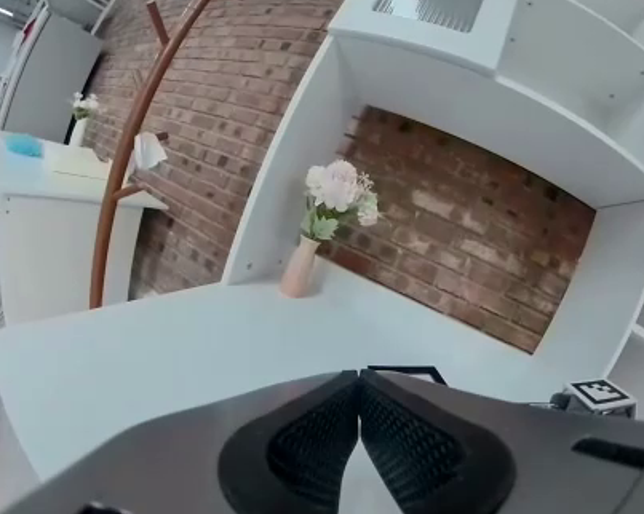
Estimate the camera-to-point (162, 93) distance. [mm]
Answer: roughly 928 mm
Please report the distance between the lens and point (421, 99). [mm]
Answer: roughly 433 mm
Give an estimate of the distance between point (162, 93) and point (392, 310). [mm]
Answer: roughly 1356 mm
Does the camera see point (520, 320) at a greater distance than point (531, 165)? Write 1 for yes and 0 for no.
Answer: 1
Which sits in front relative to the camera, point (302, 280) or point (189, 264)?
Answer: point (302, 280)
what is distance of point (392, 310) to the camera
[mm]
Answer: roughly 572 mm
